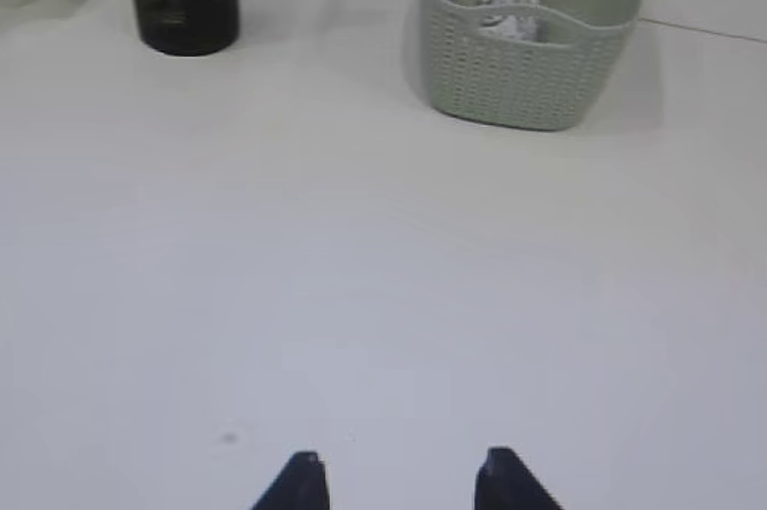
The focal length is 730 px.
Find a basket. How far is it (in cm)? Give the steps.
Location: (543, 84)
Endpoints: (423, 59), (615, 59)
Span in the image = 615 - 423 = 192 px
True span ≈ 13.2 cm
Distance = focal length × true span / span in the image = 730 × 13.2 / 192 = 50.2 cm
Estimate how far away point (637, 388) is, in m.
0.41
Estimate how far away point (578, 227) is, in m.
0.49
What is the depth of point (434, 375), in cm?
40.3
